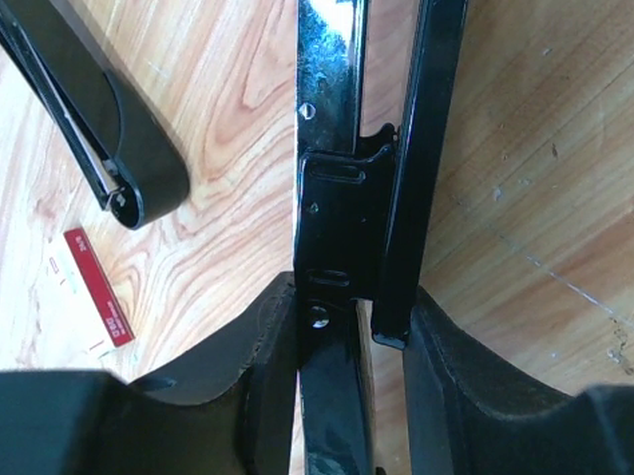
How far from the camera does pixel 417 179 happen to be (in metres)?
0.108

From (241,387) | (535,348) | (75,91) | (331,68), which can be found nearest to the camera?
(241,387)

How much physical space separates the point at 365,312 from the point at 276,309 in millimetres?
30

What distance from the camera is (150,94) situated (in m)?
0.218

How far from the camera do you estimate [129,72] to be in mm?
223

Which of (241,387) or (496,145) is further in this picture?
(496,145)

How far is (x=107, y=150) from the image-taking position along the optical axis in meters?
0.202

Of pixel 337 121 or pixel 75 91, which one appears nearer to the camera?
pixel 337 121

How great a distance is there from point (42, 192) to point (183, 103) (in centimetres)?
16.2

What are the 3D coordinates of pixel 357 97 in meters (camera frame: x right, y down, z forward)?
(0.009, -0.030, 0.111)

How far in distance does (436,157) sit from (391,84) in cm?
4.4

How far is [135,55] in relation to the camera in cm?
21.6

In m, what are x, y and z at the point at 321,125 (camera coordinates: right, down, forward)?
(0.001, -0.025, 0.115)

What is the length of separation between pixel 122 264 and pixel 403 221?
206 millimetres

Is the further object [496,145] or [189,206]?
[189,206]

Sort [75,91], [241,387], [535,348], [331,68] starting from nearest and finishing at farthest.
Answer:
[241,387], [331,68], [535,348], [75,91]

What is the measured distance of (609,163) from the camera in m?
0.110

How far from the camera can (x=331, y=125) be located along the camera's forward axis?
11.4 cm

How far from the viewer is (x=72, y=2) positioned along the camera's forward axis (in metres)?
0.236

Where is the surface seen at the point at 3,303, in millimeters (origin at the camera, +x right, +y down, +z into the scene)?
(-252, 53, 438)

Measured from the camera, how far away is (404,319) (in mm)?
120

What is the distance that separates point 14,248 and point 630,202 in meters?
0.394

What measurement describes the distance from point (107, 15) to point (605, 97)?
0.199 m
